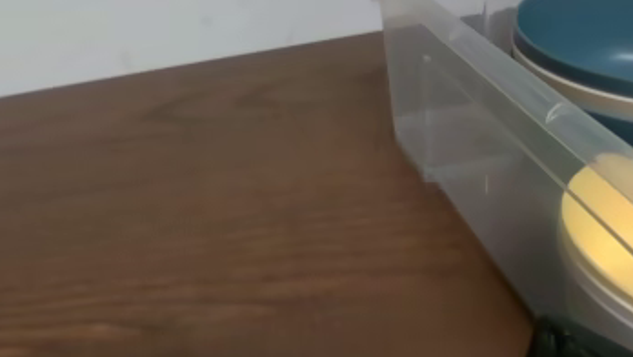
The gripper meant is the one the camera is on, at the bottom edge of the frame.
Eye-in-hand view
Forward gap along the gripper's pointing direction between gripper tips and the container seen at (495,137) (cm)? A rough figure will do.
~17 cm.
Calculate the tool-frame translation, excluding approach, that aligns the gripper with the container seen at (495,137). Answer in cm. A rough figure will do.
Right by 12 cm, down by 5 cm.
